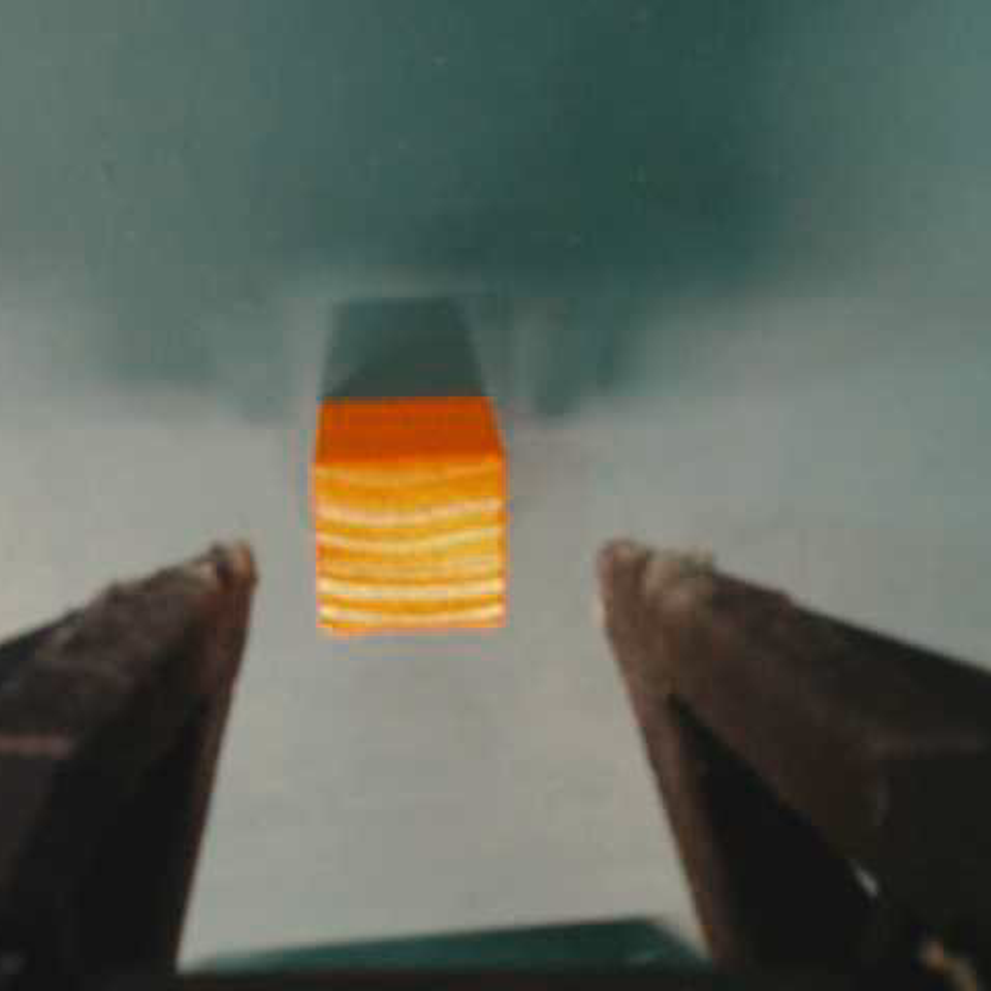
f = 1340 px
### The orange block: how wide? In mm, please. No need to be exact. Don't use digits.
twenty-four millimetres

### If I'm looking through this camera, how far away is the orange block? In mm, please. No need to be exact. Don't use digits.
one hundred seventy millimetres

